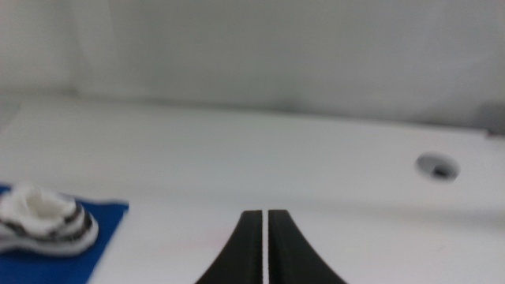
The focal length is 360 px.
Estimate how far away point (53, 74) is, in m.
0.621
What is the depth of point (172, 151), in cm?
52.7
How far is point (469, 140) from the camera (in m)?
0.580
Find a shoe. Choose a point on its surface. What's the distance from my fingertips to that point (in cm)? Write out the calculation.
Where the fingertips would meet: at (269, 240), depth ≈ 11.9 cm
Shoe: at (48, 226), depth ≈ 35.8 cm
Forward = object depth − fingertip depth = 35.8 − 11.9 = 23.9 cm
Right of the fingertips ≈ -20.6 cm
Down from the fingertips ≈ 5.0 cm
Distance = √(forward² + right² + down²) = √(23.9² + (-20.6)² + 5.0²) = 31.9 cm
